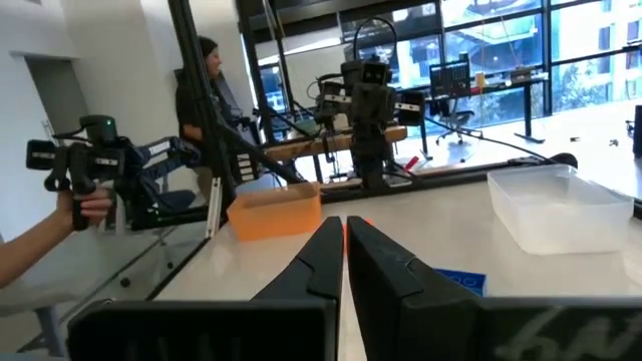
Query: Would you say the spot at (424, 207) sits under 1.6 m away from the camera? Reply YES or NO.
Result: YES
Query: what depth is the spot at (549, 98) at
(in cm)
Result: Approx. 357.1 cm
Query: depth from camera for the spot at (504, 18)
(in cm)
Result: Approx. 333.0 cm
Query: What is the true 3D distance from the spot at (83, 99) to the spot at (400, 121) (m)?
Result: Approx. 2.470 m
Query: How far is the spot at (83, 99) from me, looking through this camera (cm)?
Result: Approx. 224.6 cm
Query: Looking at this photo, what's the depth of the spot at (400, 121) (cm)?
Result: Approx. 59.9 cm
